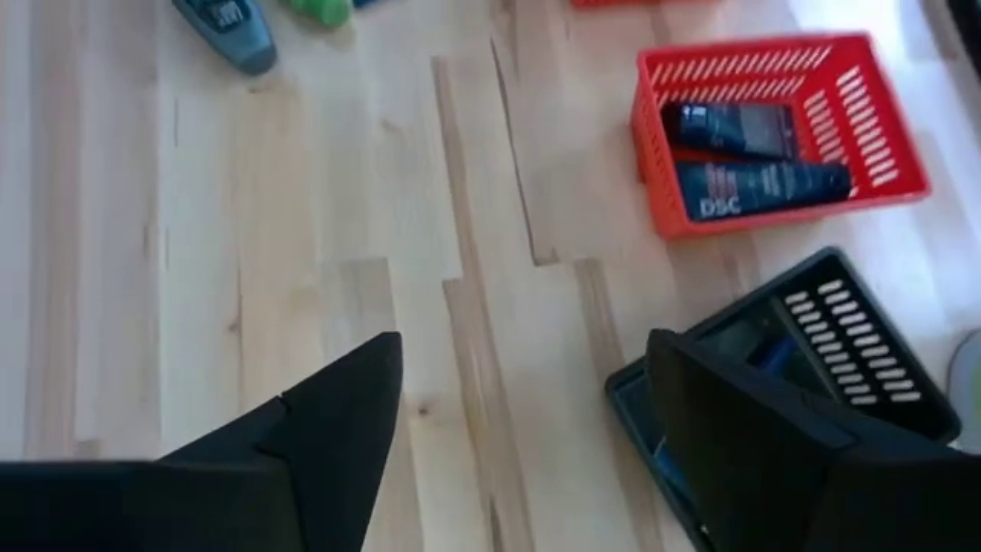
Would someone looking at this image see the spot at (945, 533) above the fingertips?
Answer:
No.
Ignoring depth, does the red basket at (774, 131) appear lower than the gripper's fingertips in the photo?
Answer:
No.
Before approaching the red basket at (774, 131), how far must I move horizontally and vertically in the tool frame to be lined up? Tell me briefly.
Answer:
Move 18.0cm to the right and 2.9cm up.
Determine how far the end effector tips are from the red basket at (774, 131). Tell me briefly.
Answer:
The fingertips are 30.8cm from the red basket at (774, 131).
